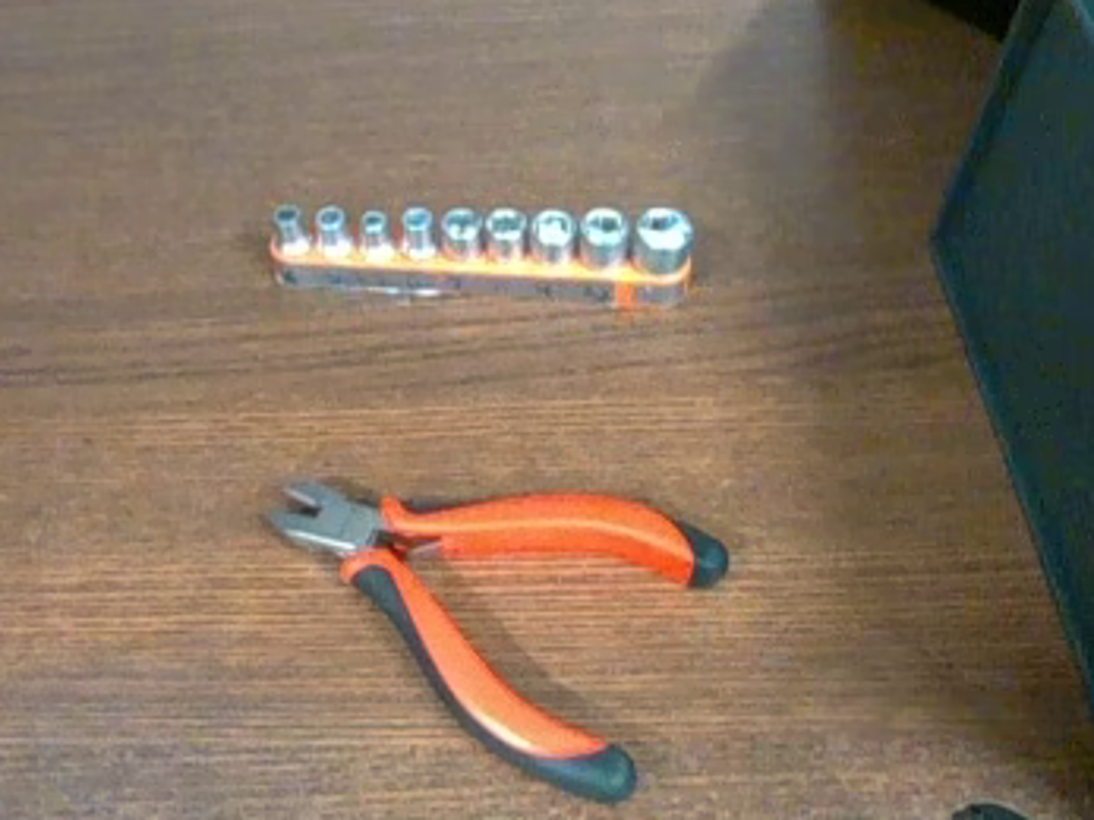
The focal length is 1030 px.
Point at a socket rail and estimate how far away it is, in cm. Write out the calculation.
Location: (547, 253)
Endpoints: (272, 255), (688, 259)
Apparent size = √((688 - 272)² + (259 - 255)²) = 416 px
Physical size ≈ 11.8 cm
Depth = focal length · physical size / apparent size = 1030 · 11.8 / 416 = 29.2 cm
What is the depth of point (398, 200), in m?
0.324
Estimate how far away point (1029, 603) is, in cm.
23.7
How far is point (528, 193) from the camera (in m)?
0.322
